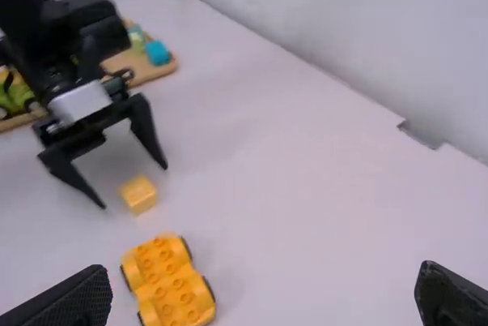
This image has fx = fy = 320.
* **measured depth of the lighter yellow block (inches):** 14
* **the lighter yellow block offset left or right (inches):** left 5
